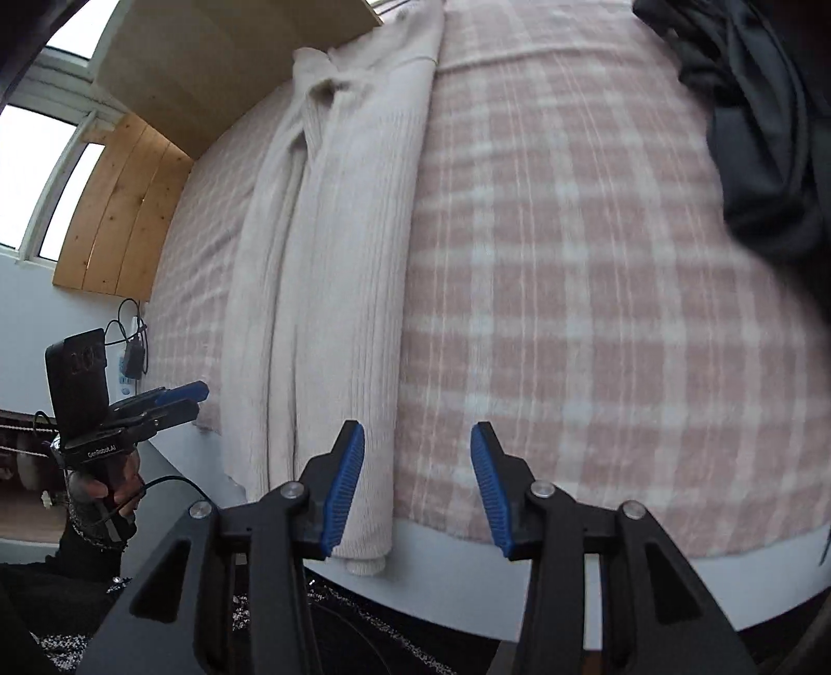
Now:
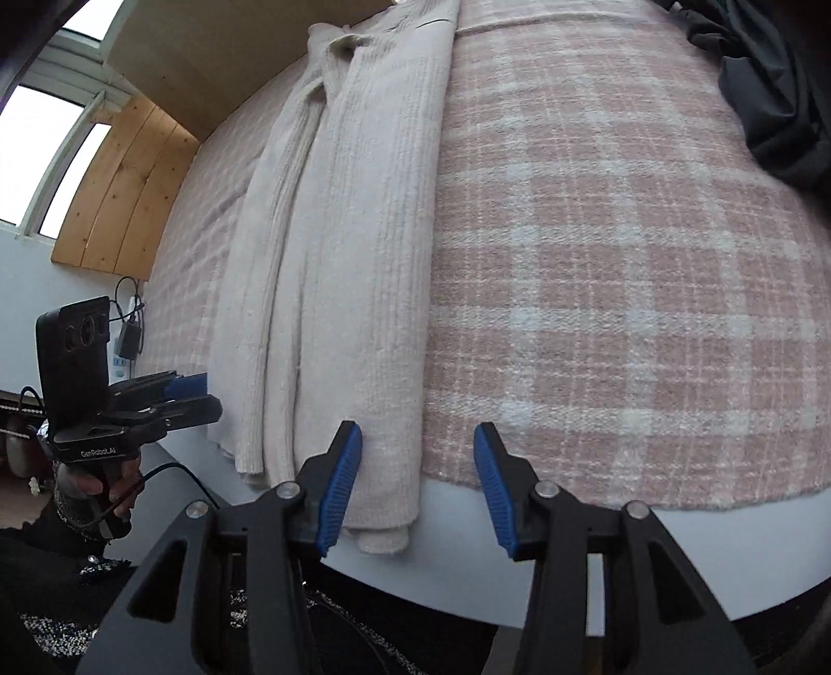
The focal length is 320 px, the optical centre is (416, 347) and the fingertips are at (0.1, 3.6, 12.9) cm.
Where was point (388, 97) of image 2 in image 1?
[367, 149]
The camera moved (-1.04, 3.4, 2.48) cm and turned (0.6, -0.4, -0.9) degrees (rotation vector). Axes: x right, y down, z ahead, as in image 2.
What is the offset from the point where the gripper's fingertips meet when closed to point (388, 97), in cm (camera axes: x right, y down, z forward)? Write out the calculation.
In image 1: (367, 149)
Lens distortion: too large to triangulate
Estimated depth ≈ 14.1 cm
Right of the camera ≈ -1.6 cm
Down from the camera ≈ -14.2 cm
Offset = (right, down, depth) - fingertips = (-1.6, -14.2, 14.1) - (0.1, 3.6, 12.9) = (-1.7, -17.8, 1.2) cm
Between the fingers? no
